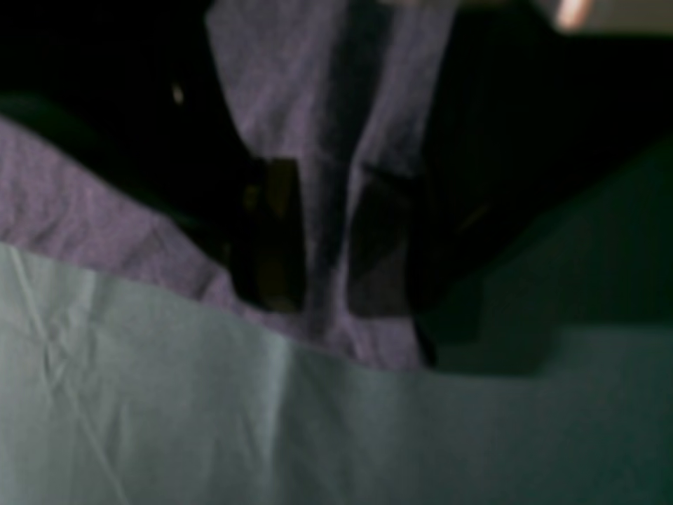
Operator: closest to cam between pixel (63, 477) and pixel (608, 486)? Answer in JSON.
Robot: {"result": "pixel (608, 486)"}
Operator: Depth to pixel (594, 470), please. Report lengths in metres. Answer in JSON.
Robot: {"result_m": 0.095}
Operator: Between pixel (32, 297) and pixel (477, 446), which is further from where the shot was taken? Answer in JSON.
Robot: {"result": "pixel (32, 297)"}
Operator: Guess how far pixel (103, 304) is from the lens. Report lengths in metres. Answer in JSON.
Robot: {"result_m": 0.202}
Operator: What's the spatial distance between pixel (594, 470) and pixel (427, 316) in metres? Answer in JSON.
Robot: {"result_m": 0.054}
